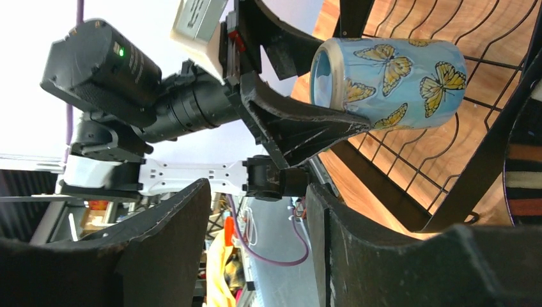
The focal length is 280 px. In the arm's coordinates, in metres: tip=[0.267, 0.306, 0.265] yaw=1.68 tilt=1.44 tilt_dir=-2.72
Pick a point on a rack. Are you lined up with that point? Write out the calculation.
Rack: pixel (427, 179)
Going straight down, the gripper lands at: (512, 207)
Offset right in the picture ≈ -0.071 m
Offset up in the picture ≈ 0.041 m
Picture right, in the arm's axes = (cos(yaw), sin(yaw)) = (cos(1.68), sin(1.68)) = (-0.109, 0.994)
Picture up, in the arm's axes = (-sin(yaw), cos(yaw)) = (-0.994, -0.109)
Move = offset right × picture right + offset up × picture up = -0.071 × (-0.109, 0.994) + 0.041 × (-0.994, -0.109) = (-0.033, -0.075) m
Target = tip + move = (0.267, 0.306) + (-0.033, -0.075) = (0.234, 0.231) m
Distance to move = √((-0.033)² + (-0.075)²) = 0.082 m
Lined up (within 0.02 m)? 0.082 ≥ 0.02, so no
